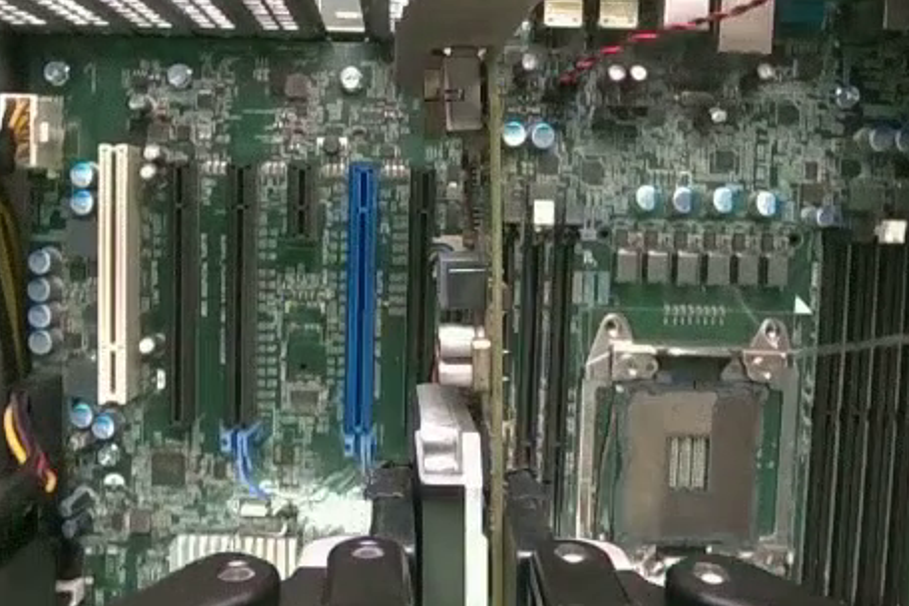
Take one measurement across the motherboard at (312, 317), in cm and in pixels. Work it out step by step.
Actual span: about 27.3 cm
Edge pixels: (30, 325), (821, 305)
Span in pixels = sqrt((821 - 30)^2 + (325 - 305)^2) = 791 px
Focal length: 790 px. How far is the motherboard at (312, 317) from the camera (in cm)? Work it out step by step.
Distance from the camera = focal length * actual span / span in pixels = 790 * 27.3 / 791 = 27.3 cm
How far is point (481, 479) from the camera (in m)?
0.14
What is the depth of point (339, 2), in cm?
22.1
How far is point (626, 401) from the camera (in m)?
0.27
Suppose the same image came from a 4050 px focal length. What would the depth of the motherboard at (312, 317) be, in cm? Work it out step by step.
Distance from the camera = focal length * actual span / span in pixels = 4050 * 27.3 / 791 = 139.8 cm
